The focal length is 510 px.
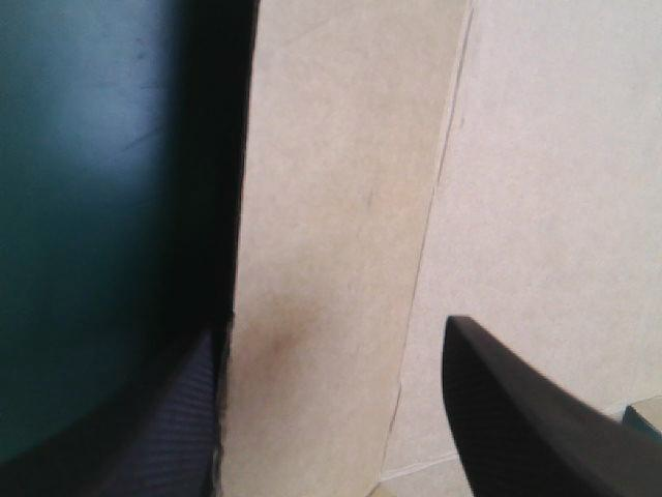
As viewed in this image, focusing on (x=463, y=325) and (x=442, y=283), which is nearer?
(x=463, y=325)

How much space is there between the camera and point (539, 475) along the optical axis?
0.231ft

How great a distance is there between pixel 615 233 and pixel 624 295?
4.1cm

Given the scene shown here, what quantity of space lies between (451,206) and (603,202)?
3.83 inches

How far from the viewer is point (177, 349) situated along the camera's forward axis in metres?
0.102

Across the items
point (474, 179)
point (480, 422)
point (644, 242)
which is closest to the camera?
point (480, 422)

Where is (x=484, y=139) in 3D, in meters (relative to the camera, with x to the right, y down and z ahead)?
(0.060, -0.032, 0.195)

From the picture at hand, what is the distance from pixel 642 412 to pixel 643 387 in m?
0.015

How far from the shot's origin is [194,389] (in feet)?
0.322

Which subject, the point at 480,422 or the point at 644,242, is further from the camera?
the point at 644,242

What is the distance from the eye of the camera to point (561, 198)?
0.228m

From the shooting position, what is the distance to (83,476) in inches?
2.50

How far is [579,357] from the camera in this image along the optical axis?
26.7 centimetres

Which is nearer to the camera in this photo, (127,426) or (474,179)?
(127,426)

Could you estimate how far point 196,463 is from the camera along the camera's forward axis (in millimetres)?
99

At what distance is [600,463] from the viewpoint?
63 mm

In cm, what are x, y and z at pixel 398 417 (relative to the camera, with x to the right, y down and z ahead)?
(2.9, 7.8, 20.7)

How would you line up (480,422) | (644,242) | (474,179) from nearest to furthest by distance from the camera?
(480,422), (474,179), (644,242)

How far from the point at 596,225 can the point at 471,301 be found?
0.269 feet

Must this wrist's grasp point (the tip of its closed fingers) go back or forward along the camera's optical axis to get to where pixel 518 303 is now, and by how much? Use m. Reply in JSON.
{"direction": "forward", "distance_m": 0.111}

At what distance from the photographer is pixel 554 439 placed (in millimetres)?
70

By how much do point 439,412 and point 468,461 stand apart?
0.123 m

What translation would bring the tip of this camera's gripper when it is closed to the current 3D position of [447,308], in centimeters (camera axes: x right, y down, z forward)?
(4.7, 0.3, 8.7)

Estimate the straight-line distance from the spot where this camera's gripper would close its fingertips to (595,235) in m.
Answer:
0.183

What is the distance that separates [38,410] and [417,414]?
141 millimetres

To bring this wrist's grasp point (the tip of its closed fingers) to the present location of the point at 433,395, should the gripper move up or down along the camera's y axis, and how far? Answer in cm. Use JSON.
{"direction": "down", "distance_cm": 4.1}

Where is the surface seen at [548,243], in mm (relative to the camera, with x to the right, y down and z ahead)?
(100, 9, 231)
